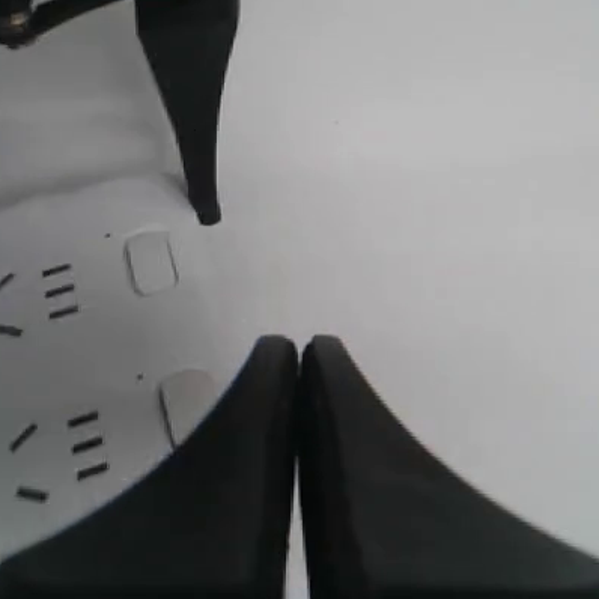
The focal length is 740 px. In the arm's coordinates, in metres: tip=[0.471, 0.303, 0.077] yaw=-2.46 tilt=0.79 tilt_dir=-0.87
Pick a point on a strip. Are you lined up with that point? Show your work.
Strip: at (48, 372)
Spot straight below the gripper: (292, 480)
Error right in the picture ≈ -0.062 m
Error up in the picture ≈ 0.023 m
Picture right, in the arm's axes = (cos(yaw), sin(yaw)) = (cos(-2.46), sin(-2.46)) = (-0.777, -0.630)
Picture up, in the arm's axes = (-sin(yaw), cos(yaw)) = (0.630, -0.777)
Move = error right × picture right + error up × picture up = -0.062 × (-0.777, -0.630) + 0.023 × (0.630, -0.777) = (0.063, 0.021) m
Goal = tip + move = (0.471, 0.303) + (0.063, 0.021) = (0.534, 0.324) m
Length of the move = √(0.063² + 0.021²) = 0.066 m
Lined up (within 0.02 m)? 0.066 ≥ 0.02, so no
